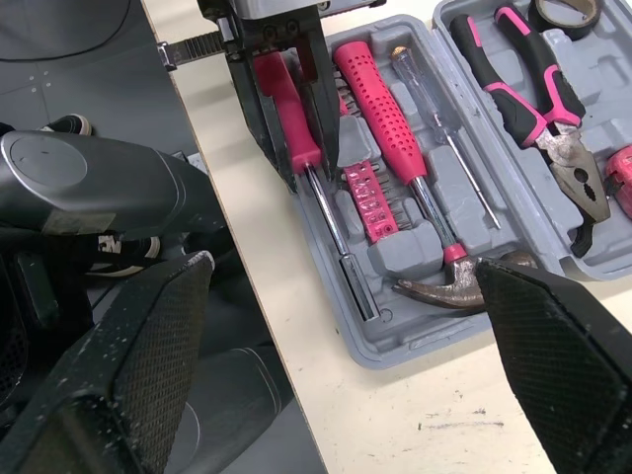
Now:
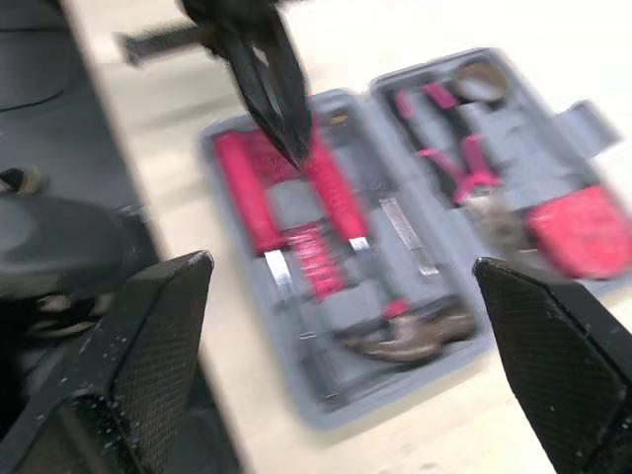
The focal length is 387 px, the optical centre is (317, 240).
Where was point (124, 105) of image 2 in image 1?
[174, 38]
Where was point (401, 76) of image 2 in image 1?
[470, 0]
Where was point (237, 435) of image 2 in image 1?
[287, 370]
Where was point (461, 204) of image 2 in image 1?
[533, 144]
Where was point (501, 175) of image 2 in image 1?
[583, 111]
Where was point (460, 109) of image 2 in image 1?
[539, 36]
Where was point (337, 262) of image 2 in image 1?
[393, 202]
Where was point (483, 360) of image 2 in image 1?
hidden
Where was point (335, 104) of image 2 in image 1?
[394, 33]
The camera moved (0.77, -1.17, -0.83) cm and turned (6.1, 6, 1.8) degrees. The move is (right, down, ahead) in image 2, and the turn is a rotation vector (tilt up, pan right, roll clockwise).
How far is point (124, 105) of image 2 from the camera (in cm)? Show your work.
In image 1: (174, 38)
Lens distortion: small
Corrected for the turn = (174, 38) rotated by (-6.1, -6, -1.8) degrees = (128, 85)
Disparity in y = 85 - 105 = -20 px
Pixels from centre = 85 - 240 = -155 px
Depth = (focal length × move down - pixels from centre × move ahead) / disparity = (387 × (-1.17) - (-155) × (-0.83)) / (-20) = (-452.79 - 128.65) / (-20) = -581.44 / (-20) = 29.1 cm
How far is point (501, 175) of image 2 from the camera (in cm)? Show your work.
In image 1: (583, 111)
Lens distortion: small
Corrected for the turn = (583, 111) rotated by (-6.1, -6, -1.8) degrees = (518, 155)
Disparity in y = 155 - 175 = -20 px
Pixels from centre = 155 - 240 = -85 px
Depth = (focal length × move down - pixels from centre × move ahead) / disparity = (387 × (-1.17) - (-85) × (-0.83)) / (-20) = (-452.79 - 70.55) / (-20) = -523.34 / (-20) = 26.2 cm
